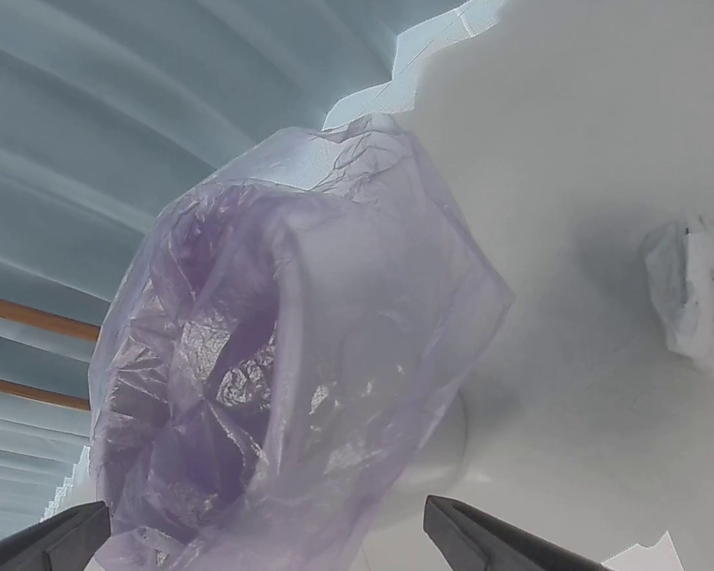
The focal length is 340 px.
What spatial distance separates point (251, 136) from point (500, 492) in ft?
1.75

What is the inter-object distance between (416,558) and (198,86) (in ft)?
1.99

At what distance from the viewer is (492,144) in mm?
387

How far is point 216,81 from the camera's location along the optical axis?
1.419 ft

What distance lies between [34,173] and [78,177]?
71 mm

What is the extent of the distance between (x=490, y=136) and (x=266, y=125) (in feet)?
1.05

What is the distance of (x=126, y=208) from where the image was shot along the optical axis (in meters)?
0.46

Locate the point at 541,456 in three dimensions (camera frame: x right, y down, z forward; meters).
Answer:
(0.152, 0.126, 0.241)

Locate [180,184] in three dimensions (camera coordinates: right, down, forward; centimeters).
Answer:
(-29.1, -18.2, 52.8)

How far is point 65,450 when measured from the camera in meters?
0.76

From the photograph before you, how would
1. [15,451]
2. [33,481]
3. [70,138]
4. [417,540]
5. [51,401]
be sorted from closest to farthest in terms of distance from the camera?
[417,540]
[70,138]
[51,401]
[15,451]
[33,481]

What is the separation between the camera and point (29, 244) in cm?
41.5

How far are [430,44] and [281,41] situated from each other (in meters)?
0.24

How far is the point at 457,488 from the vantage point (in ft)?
0.87

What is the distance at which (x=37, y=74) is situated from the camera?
329mm

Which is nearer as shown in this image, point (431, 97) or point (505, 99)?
point (505, 99)

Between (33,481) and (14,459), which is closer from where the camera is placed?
(14,459)

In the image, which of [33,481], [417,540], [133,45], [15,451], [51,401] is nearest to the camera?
[417,540]

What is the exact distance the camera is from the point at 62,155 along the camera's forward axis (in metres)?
0.37

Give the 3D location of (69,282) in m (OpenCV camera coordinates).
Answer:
(-0.503, -0.025, 0.472)

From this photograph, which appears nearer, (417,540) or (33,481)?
(417,540)

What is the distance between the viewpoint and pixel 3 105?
0.30 m

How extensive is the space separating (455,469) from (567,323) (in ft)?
0.51
